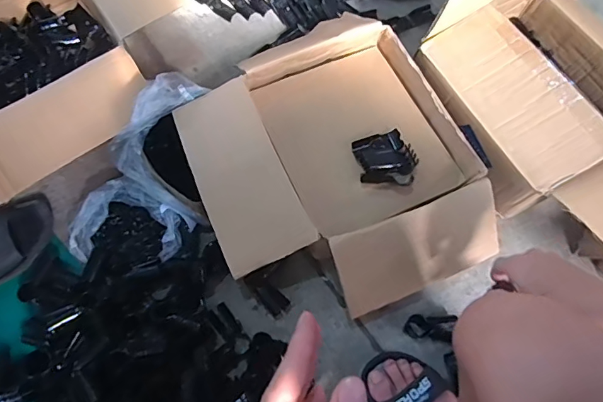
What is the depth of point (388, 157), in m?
0.737
